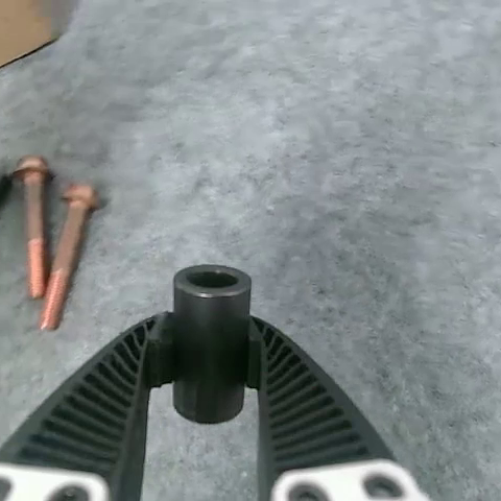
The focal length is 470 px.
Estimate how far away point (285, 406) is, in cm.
9.6
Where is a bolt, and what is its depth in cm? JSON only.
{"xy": [81, 195], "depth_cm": 23.8}
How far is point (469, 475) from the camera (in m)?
0.194
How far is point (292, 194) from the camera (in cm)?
23.9
